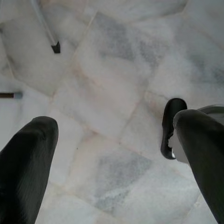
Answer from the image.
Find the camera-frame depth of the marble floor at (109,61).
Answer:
609 mm
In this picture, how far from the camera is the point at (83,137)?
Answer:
640 mm
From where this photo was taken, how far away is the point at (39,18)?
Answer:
513 mm
